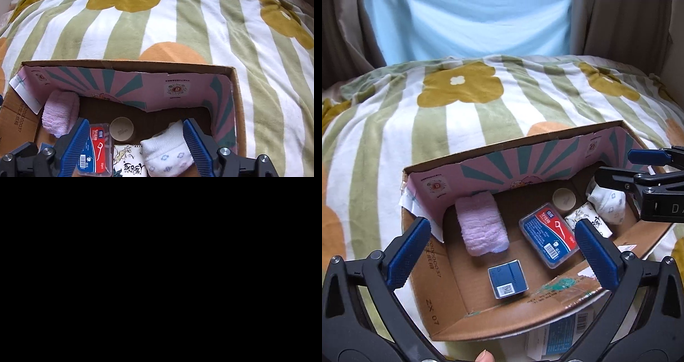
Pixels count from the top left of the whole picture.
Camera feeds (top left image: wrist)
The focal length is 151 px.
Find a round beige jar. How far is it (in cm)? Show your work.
Pixel: (122, 129)
Endpoints: (122, 116), (122, 142)
Size in the image = 142 − 116 = 26 px
True size ≈ 3.7 cm
Depth = focal length × true size ÷ size in the image = 151 × 3.7 ÷ 26 = 21.5 cm
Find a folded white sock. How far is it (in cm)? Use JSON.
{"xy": [168, 155], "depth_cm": 15.3}
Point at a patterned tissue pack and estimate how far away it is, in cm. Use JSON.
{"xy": [130, 167], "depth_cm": 17.2}
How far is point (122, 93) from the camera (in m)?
0.21
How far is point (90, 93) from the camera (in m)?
0.24
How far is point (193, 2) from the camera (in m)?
0.36
